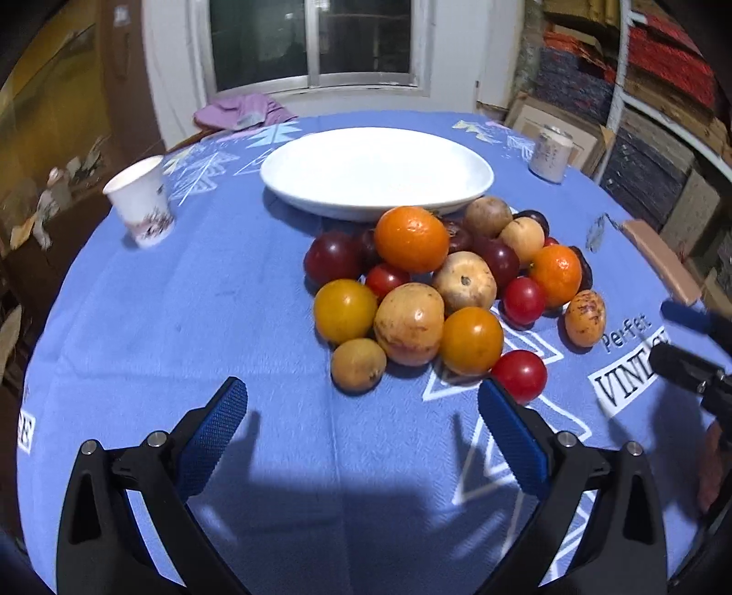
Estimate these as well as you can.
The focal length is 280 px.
> If a tool sweeps the small round brown fruit near [359, 360] leftward in the camera image, does the small round brown fruit near [359, 360] get closer to the paper cup?
yes
> Which arrow key, left or right, moves a cursor on this image from the small round brown fruit near [359, 360] toward the paper cup?
left
